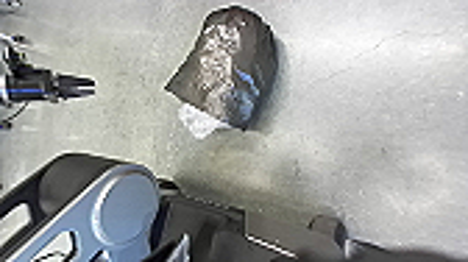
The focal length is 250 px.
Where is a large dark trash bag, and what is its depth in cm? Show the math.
Pixel: (221, 82)
Endpoints: (195, 43), (269, 87)
Apparent span = sqrt((269 - 195)^2 + (87 - 43)^2) = 86 px
Physical span: about 24.1 cm
Depth = focal length * physical span / apparent span = 250 * 24.1 / 86 = 70.1 cm
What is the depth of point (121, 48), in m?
1.226
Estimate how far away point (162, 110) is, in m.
1.035
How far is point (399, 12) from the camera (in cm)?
61.6
